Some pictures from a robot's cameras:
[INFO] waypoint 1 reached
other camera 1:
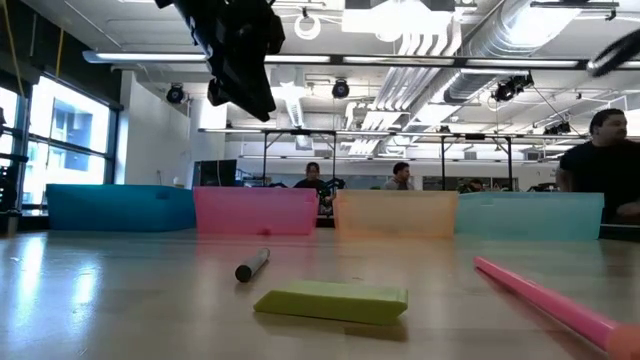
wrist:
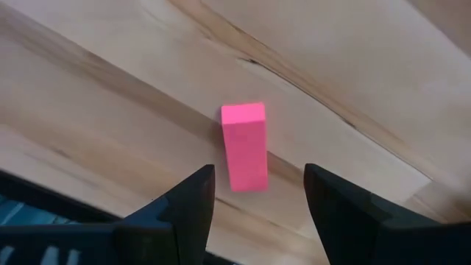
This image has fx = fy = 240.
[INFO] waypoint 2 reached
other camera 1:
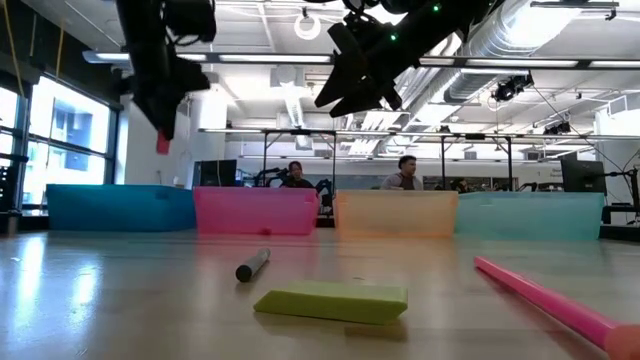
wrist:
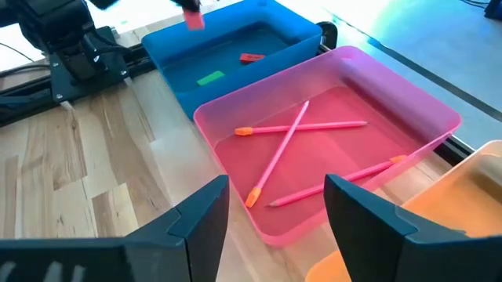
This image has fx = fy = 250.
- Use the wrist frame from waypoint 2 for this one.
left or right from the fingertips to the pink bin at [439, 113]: Right.
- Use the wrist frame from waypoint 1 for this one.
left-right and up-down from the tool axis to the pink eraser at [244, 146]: Left 8 mm, up 8 mm.
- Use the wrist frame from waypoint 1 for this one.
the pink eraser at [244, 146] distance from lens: 118 mm.
